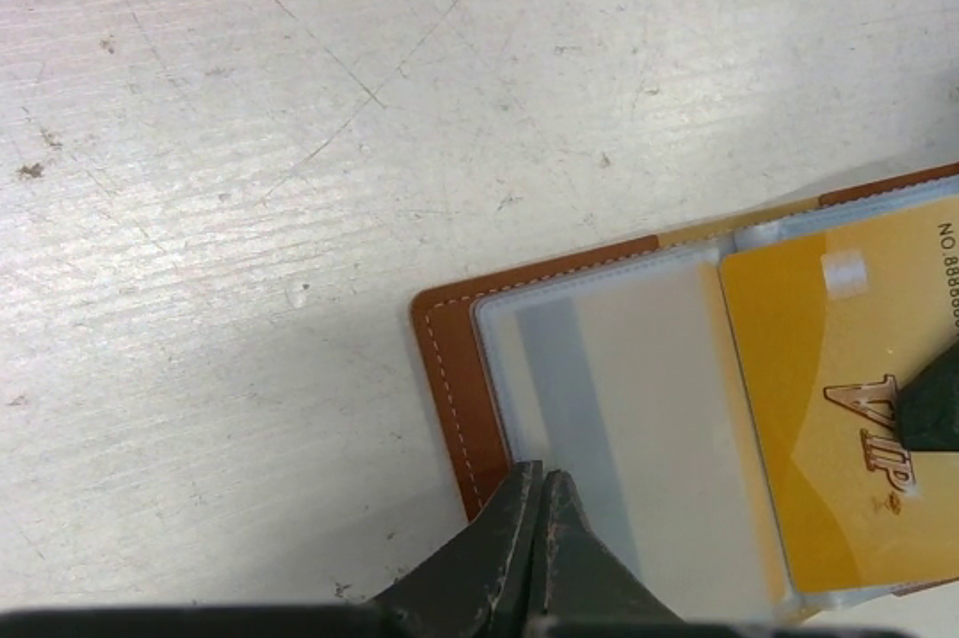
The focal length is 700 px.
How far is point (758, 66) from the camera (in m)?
0.166
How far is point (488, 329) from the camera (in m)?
0.148
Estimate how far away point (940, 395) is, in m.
0.145
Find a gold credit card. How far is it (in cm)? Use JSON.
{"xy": [840, 311], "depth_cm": 15.3}
